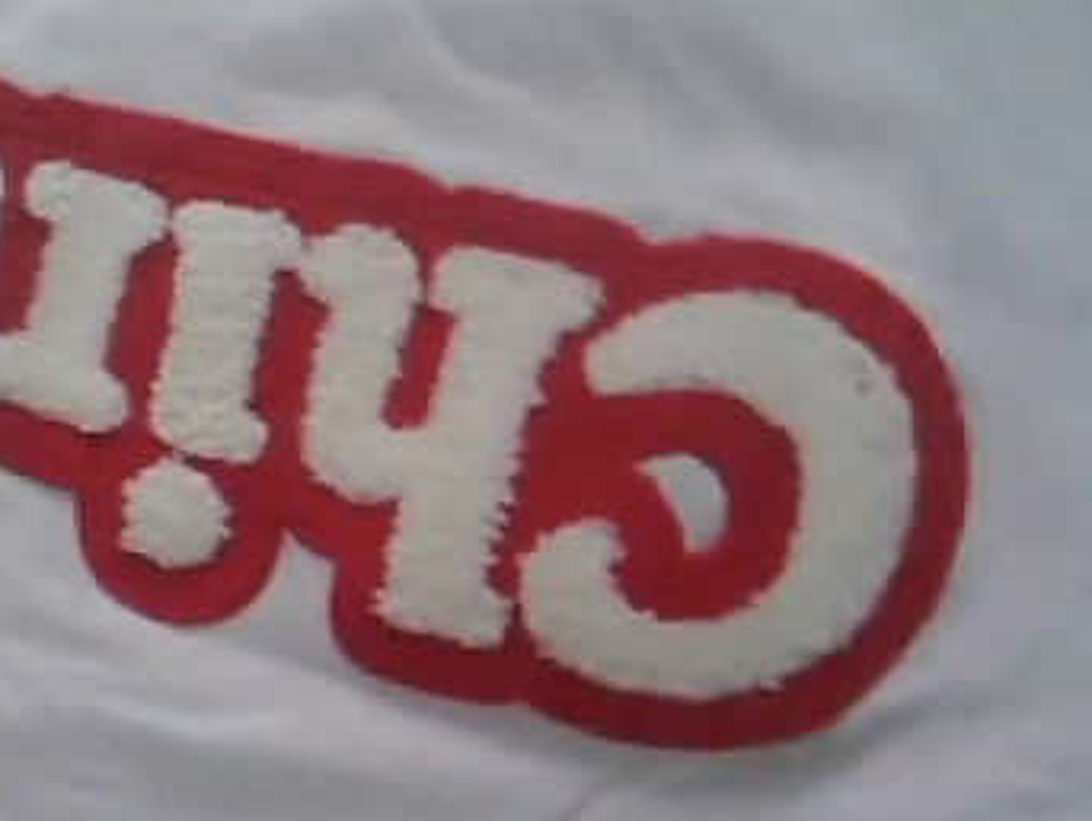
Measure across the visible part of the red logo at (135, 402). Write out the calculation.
Real span ≈ 8.1 cm
Edge pixels: (99, 576), (194, 126)
Apparent span = √((194 − 99)² + (576 − 126)²) = 460 px
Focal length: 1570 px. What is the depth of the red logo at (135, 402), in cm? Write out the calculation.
Depth = focal length × real span / apparent span = 1570 × 8.1 / 460 = 27.6 cm
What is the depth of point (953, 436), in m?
0.258
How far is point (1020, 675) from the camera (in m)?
0.263
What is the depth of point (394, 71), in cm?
26.8
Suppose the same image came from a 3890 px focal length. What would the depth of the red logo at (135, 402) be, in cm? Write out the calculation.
Depth = focal length × real span / apparent span = 3890 × 8.1 / 460 = 68.5 cm
